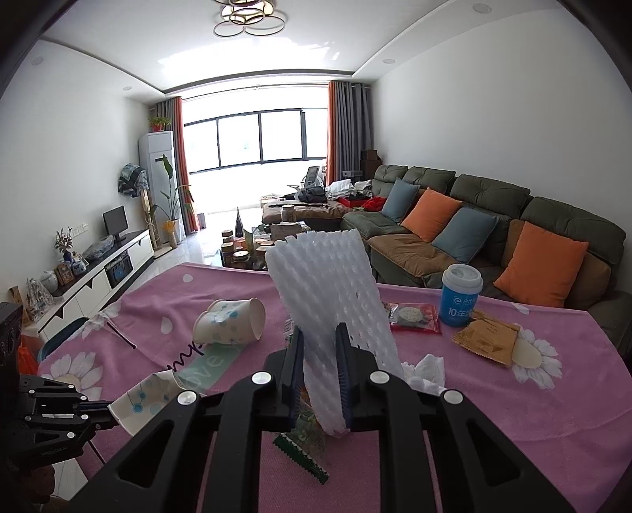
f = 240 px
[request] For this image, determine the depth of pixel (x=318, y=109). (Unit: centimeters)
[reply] 411.4 cm, roughly.
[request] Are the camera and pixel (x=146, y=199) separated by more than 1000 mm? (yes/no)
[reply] Yes
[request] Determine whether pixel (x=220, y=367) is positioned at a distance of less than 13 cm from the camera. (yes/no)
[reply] No
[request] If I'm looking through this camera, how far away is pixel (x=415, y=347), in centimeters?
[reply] The depth is 26.7 cm.
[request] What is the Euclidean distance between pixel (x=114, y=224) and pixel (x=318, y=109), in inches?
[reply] Around 165.0 in.
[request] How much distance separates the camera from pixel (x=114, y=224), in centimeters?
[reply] It's roughly 199.4 cm from the lens.
